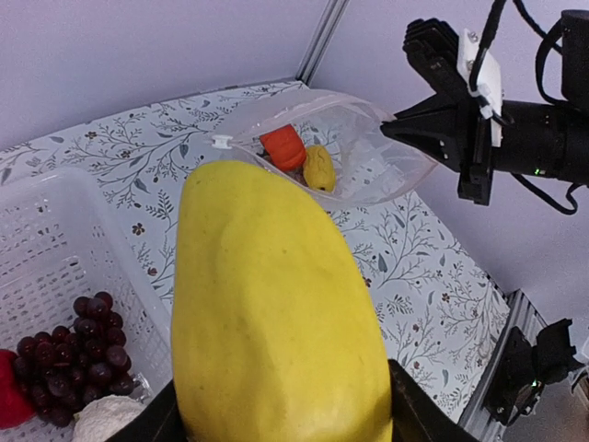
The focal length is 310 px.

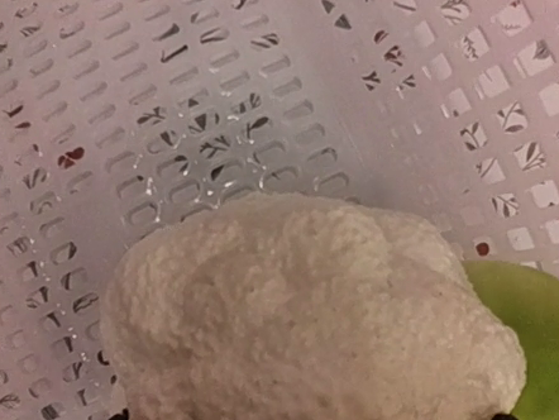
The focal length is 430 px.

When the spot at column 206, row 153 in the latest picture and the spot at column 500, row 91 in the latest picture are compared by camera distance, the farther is the spot at column 206, row 153 in the latest picture.
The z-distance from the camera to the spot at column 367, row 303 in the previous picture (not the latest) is 0.08m.
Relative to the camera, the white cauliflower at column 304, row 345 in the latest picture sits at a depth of 0.08m.
